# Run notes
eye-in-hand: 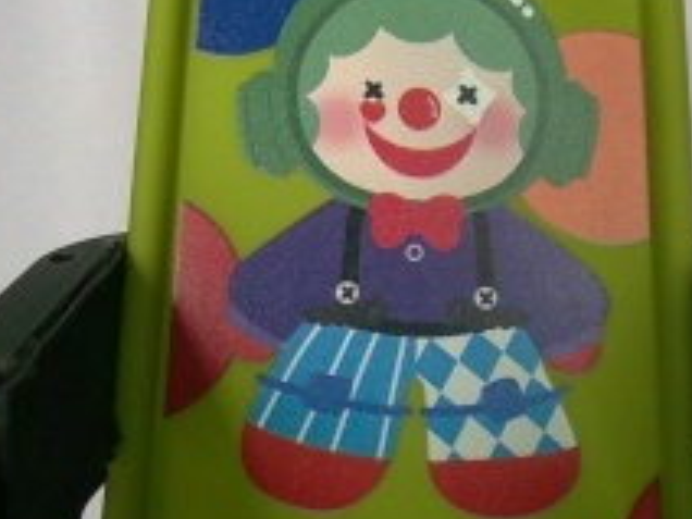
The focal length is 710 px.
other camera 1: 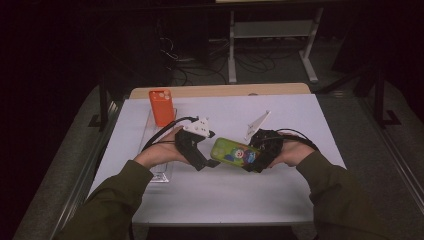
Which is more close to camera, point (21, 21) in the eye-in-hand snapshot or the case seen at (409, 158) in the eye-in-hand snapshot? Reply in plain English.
Looks like the case seen at (409, 158) in the eye-in-hand snapshot.

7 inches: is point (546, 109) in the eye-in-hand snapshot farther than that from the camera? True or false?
False

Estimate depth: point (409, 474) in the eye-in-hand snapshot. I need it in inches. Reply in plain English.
Maybe 3.0 inches.

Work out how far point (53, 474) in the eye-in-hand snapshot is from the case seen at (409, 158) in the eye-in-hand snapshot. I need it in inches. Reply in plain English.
Roughly 2.0 inches in a straight line.

